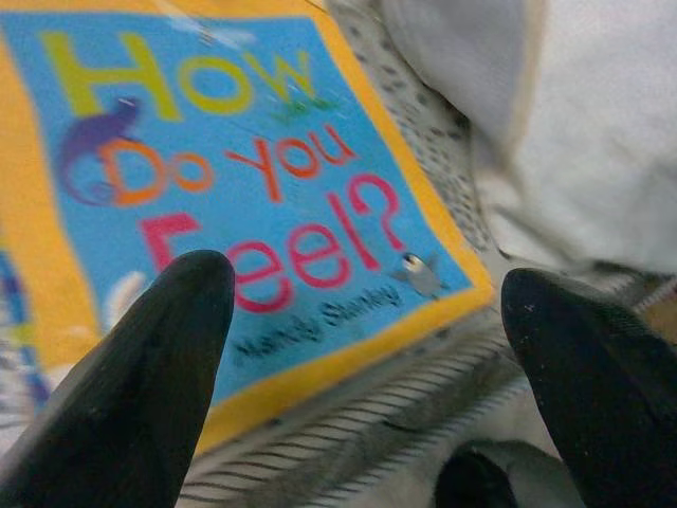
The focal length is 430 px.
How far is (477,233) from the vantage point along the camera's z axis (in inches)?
7.77

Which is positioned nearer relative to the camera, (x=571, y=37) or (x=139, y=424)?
(x=139, y=424)

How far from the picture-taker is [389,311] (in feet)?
0.53

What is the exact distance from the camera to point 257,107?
0.18m

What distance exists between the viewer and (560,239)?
18.1 cm

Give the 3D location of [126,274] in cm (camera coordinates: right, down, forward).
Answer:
(-6.8, 0.7, 13.6)

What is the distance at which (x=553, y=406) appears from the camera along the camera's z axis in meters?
0.08

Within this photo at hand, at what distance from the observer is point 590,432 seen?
2.78 inches

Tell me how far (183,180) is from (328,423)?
0.322 feet

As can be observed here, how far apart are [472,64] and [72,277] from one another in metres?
0.17

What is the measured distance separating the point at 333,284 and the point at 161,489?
9.7 cm

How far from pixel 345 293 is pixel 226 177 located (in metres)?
0.06

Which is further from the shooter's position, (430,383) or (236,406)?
(430,383)

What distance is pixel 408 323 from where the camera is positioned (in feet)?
0.54

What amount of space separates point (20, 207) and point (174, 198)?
45mm

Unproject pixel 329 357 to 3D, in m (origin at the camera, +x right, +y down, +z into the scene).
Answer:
(-0.004, 0.035, 0.147)

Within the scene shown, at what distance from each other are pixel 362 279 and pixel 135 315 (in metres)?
0.10

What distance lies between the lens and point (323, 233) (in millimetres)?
166

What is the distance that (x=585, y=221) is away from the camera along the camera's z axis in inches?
6.73

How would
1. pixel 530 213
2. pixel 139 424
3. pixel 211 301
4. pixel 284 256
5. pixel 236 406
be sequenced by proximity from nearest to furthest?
pixel 139 424, pixel 211 301, pixel 236 406, pixel 284 256, pixel 530 213

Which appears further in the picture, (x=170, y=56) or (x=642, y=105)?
(x=170, y=56)

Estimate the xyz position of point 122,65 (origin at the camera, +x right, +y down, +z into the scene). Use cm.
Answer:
(-8.5, -7.3, 16.7)

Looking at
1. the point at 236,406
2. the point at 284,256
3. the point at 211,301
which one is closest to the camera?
the point at 211,301
